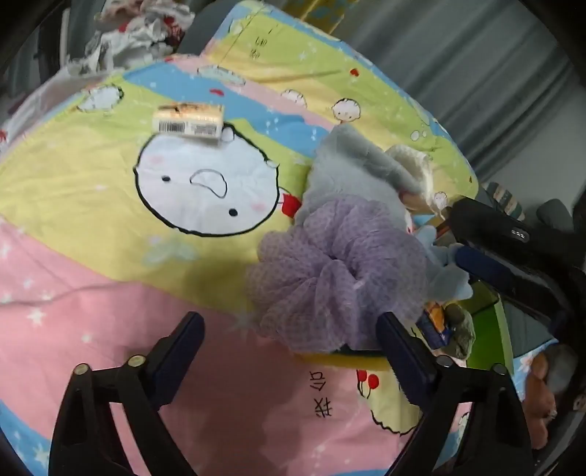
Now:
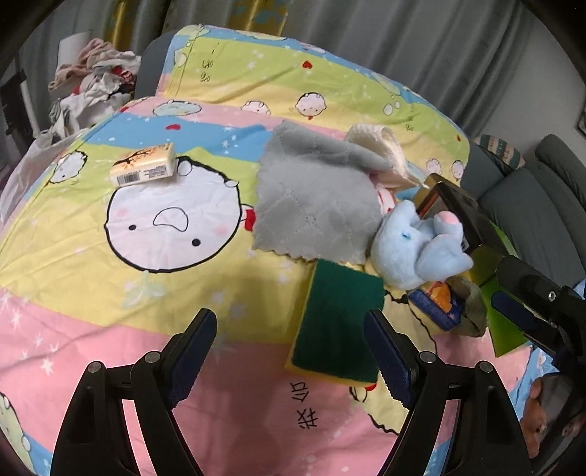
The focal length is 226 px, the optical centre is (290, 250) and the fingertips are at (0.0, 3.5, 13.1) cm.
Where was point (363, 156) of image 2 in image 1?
[402, 175]
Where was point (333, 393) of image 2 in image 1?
[346, 386]
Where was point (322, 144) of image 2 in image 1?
[372, 154]
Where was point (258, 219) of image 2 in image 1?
[304, 206]
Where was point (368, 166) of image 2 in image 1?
[402, 185]
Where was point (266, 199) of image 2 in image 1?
[316, 189]
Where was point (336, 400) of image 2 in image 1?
[348, 393]
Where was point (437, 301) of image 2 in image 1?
[434, 320]
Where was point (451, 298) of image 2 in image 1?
[445, 321]
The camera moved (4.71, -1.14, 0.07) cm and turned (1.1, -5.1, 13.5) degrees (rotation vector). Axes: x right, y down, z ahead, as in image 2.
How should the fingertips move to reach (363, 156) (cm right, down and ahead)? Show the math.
In image 1: (402, 175)
Lens distortion: too large to triangulate
Depth: about 21.9 cm
Right of the camera: about 7.8 cm
Down from the camera: about -10.1 cm
Offset = (right, down, depth) - fingertips = (7.8, -10.1, 21.9) - (0.0, 3.5, 13.1) = (7.8, -13.6, 8.8) cm
Would closing now pinch that exact spot? no
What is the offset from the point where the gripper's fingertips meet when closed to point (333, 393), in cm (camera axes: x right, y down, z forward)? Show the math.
In image 1: (346, 386)
Lens distortion: too large to triangulate
Depth: about 14.1 cm
Right of the camera: about 3.2 cm
Down from the camera: about 10.6 cm
Offset = (right, down, depth) - fingertips = (3.2, 10.6, 14.1) - (0.0, 3.5, 13.1) = (3.2, 7.1, 1.0) cm
Would closing now pinch that exact spot? no
